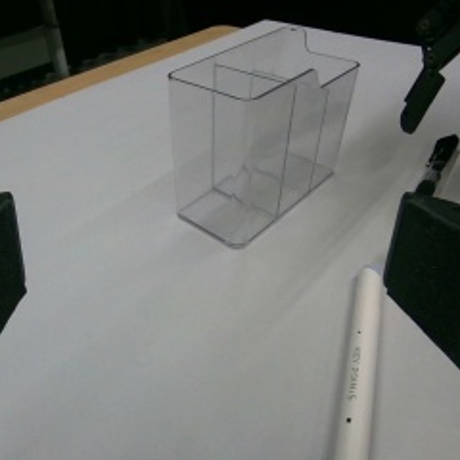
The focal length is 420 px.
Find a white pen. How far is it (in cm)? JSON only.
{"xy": [353, 426], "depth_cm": 17.2}
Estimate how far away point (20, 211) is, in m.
0.319
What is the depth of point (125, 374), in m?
0.208
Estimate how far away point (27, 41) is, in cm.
174.8
